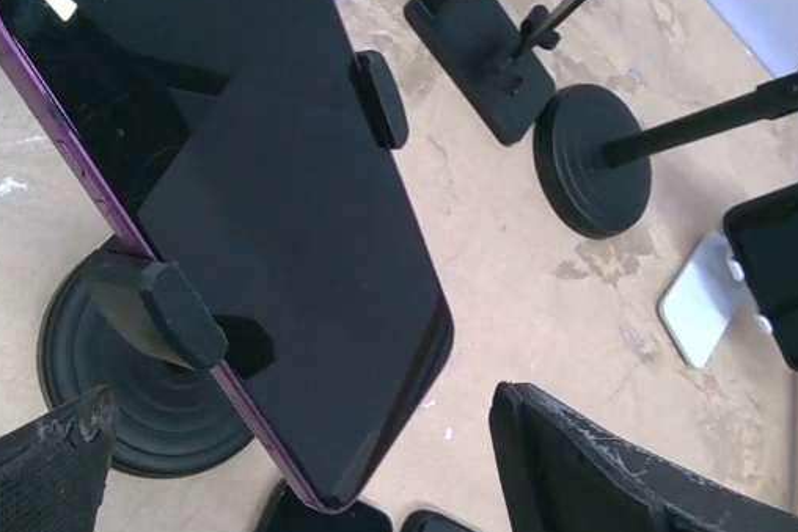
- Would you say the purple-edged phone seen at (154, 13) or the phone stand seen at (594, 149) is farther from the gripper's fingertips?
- the phone stand
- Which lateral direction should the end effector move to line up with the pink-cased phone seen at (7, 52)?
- left
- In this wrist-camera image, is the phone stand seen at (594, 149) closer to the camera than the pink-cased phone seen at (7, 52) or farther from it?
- farther
